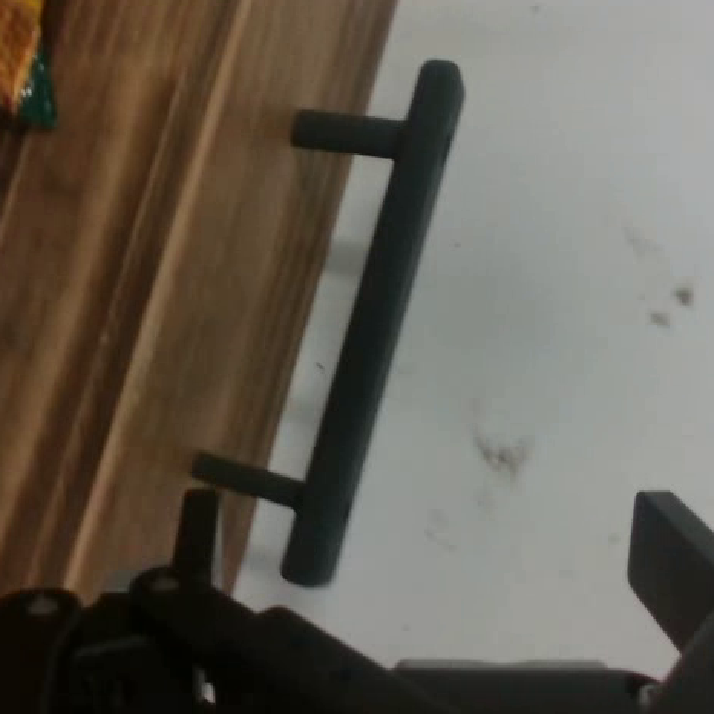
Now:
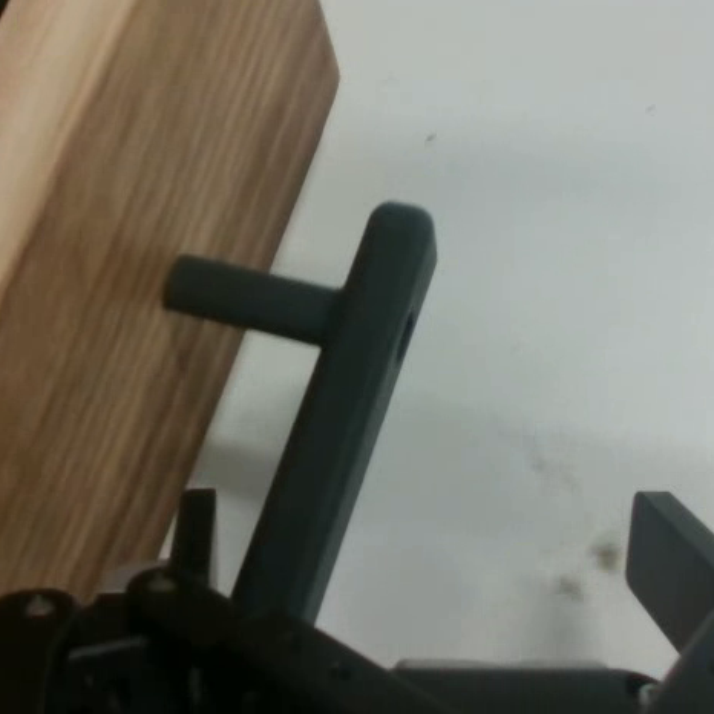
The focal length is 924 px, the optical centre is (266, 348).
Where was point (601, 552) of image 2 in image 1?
[679, 294]
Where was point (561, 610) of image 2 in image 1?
[652, 335]
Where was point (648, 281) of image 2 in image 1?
[708, 102]
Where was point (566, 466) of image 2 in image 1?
[652, 240]
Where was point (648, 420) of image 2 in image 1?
[710, 202]
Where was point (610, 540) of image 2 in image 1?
[685, 285]
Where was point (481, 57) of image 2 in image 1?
out of view
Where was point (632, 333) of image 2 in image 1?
[697, 141]
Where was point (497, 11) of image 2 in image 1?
out of view
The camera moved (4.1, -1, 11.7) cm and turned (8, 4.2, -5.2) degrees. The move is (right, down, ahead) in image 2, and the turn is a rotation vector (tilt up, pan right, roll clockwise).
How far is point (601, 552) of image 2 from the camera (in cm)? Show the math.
Same point in image 1: (679, 294)
Lens distortion: small
Corrected for the turn = (679, 294) rotated by (-8, -4.2, 5.2) degrees = (599, 457)
Disparity in y = 457 − 552 = -95 px
Pixels from centre = 457 − 348 = 109 px
Depth = (focal length × move down − pixels from centre × move ahead) / disparity = (924 × (-1) − 109 × 11.7) / (-95) = (-924 − 1275.3) / (-95) = -2199.3 / (-95) = 23.2 cm
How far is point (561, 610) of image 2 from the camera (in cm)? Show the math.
Same point in image 1: (652, 335)
Lens distortion: small
Corrected for the turn = (652, 335) rotated by (-8, -4.2, 5.2) degrees = (572, 495)
Disparity in y = 495 − 610 = -115 px
Pixels from centre = 495 − 348 = 147 px
Depth = (focal length × move down − pixels from centre × move ahead) / disparity = (924 × (-1) − 147 × 11.7) / (-115) = (-924 − 1719.9) / (-115) = -2643.9 / (-115) = 23.0 cm
